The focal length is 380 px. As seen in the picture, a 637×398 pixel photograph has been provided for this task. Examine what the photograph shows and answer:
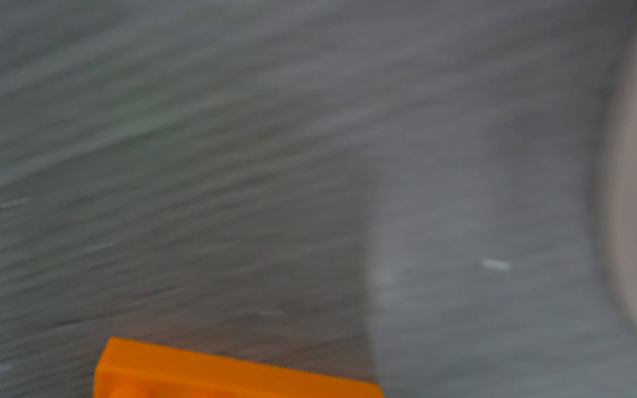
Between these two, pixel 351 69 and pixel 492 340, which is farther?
pixel 492 340

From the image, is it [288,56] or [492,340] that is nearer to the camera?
[288,56]

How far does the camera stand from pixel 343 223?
2.96 inches

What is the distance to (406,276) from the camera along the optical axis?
8.1 centimetres

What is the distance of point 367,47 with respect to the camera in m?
0.07

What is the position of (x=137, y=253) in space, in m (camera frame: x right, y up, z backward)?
(-0.036, -0.010, -0.070)

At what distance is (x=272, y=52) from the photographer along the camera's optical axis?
0.210 feet

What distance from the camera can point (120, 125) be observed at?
63mm

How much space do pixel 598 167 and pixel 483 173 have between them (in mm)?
20

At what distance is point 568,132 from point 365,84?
1.43 inches

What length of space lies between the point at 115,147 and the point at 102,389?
1.78 inches

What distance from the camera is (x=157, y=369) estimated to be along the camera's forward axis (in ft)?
0.23

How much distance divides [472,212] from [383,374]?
0.124 ft

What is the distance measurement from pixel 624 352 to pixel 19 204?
0.419ft

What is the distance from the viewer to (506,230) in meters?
0.08

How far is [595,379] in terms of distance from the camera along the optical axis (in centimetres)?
9.6

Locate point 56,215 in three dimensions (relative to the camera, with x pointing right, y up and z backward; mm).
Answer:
(-50, -3, -65)

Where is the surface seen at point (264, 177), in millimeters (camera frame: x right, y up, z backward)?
(-10, 4, -70)

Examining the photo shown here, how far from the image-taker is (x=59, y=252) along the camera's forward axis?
0.07 m
